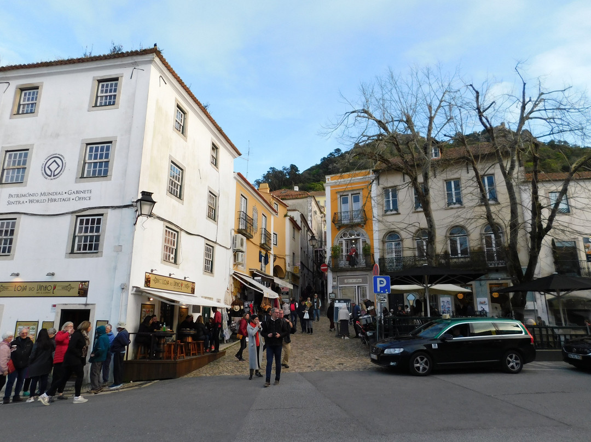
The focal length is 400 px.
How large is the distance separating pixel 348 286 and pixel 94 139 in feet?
65.2

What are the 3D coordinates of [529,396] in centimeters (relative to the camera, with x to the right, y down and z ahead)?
(452, 339, 779)

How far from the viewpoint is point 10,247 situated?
13875 millimetres

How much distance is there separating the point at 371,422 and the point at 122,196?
10.8 meters

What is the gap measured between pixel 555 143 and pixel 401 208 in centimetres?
1288

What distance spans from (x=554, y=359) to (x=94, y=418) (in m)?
13.5

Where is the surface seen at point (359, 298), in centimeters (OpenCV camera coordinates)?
(457, 554, 2873)

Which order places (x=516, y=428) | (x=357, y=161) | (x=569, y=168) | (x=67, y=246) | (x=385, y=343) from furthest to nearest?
1. (x=357, y=161)
2. (x=569, y=168)
3. (x=67, y=246)
4. (x=385, y=343)
5. (x=516, y=428)

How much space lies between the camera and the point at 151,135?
1435 centimetres

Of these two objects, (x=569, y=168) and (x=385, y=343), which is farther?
(x=569, y=168)

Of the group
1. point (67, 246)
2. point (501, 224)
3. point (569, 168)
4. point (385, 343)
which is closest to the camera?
point (385, 343)

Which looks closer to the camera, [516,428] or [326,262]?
[516,428]

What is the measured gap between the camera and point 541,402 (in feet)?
24.1

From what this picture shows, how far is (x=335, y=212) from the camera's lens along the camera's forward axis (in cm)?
3061

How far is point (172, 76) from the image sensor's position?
1608 centimetres

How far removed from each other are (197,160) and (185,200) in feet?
7.64

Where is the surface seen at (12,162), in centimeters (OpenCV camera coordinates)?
(-1047, -216, 1495)

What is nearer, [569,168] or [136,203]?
[136,203]

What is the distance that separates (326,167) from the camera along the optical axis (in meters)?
78.0

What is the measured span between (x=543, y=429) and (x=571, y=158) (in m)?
15.0

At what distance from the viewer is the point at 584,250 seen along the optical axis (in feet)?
78.9

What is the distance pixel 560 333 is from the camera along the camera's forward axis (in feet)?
43.8

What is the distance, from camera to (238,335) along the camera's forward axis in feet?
56.7
